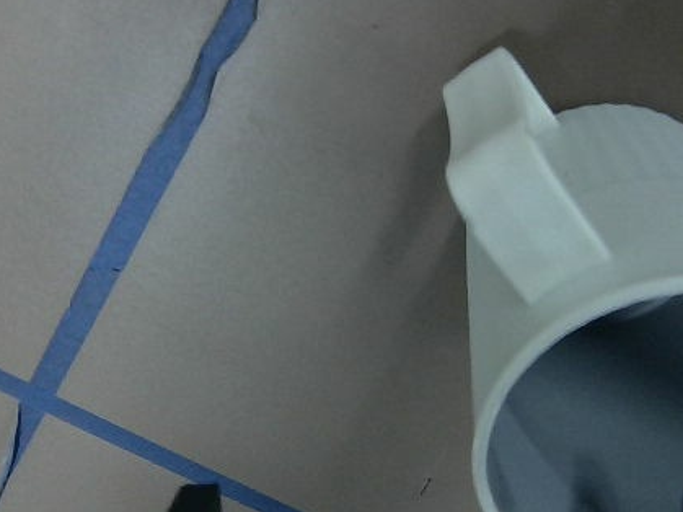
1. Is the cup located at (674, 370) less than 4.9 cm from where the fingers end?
No
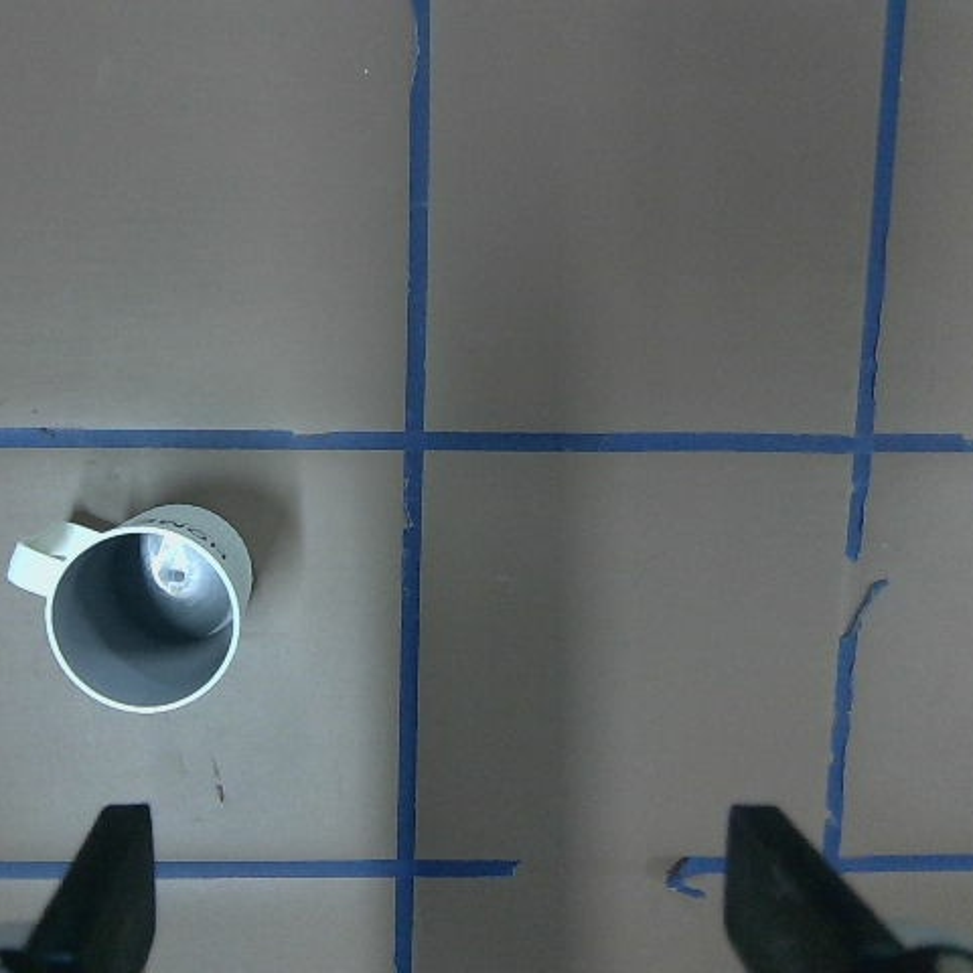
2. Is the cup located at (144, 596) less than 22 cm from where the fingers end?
No
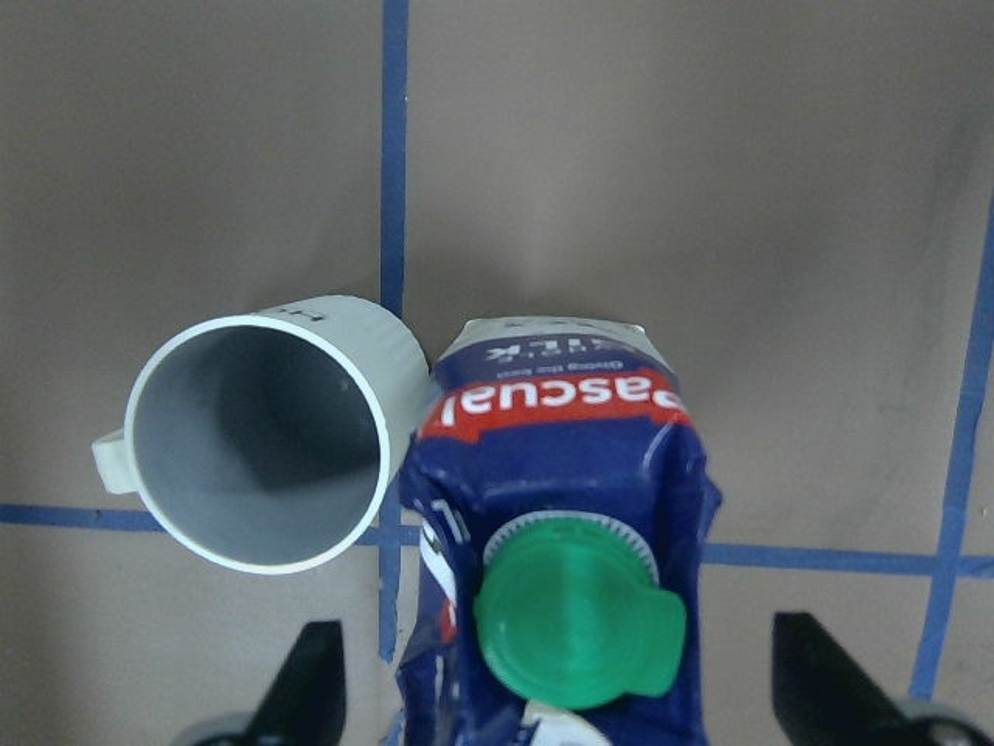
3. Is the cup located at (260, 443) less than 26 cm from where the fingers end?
Yes
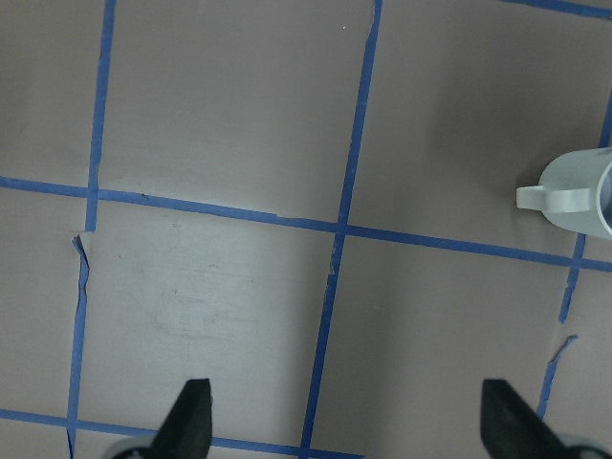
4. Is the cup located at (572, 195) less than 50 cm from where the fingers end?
Yes
